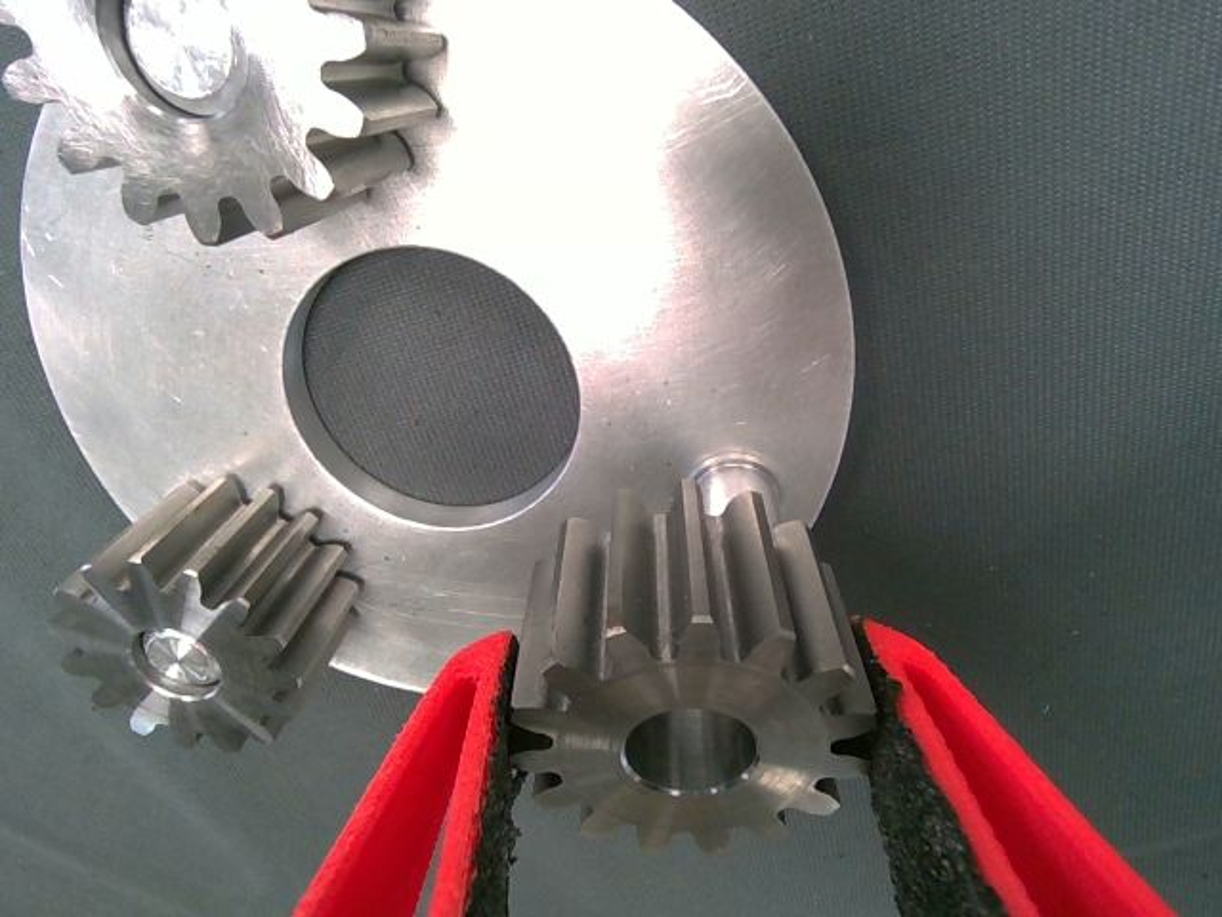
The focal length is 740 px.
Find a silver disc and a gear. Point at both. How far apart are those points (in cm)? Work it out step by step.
Silver disc: pixel (608, 163), depth: about 10.1 cm
Gear: pixel (205, 616), depth: about 11.1 cm
Gap across the image: about 8.9 cm
Depth gap = 11.1 - 10.1 = 1.0 cm
Total distance = sqrt(gap across the image^2 + depth gap^2) = sqrt(8.9^2 + 1.0^2) = 9.0 cm
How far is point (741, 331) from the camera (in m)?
0.111
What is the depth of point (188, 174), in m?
0.079
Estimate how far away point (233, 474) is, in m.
0.129
